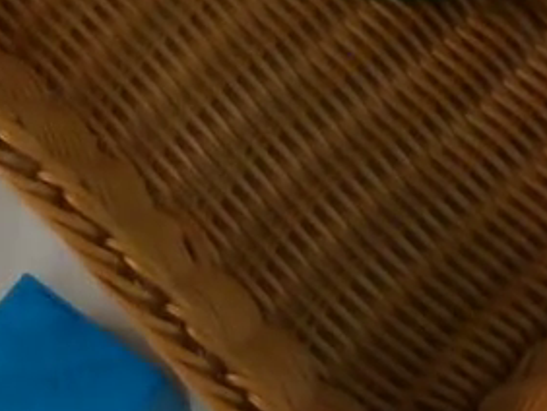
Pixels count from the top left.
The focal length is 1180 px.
Is the blue cube at (x=51, y=402) nearer the camera than the point at (x=235, y=163), or is it the reverse? Answer: Of the blue cube at (x=51, y=402) and the point at (x=235, y=163), the shallower in depth is the blue cube at (x=51, y=402).
How far is the point at (x=235, y=163) to the blue cube at (x=51, y=402)? Answer: As the crow flies, the point at (x=235, y=163) to the blue cube at (x=51, y=402) is 9.8 cm.
What's the distance between the point at (x=103, y=247) and the wicker basket at (x=264, y=398)? Answer: Measured in 3D, the distance from the point at (x=103, y=247) to the wicker basket at (x=264, y=398) is 5.8 cm.
Which is the closer of the two, the point at (x=253, y=31) or the wicker basket at (x=264, y=398)? Answer: Of the point at (x=253, y=31) and the wicker basket at (x=264, y=398), the lower depth value goes to the wicker basket at (x=264, y=398).
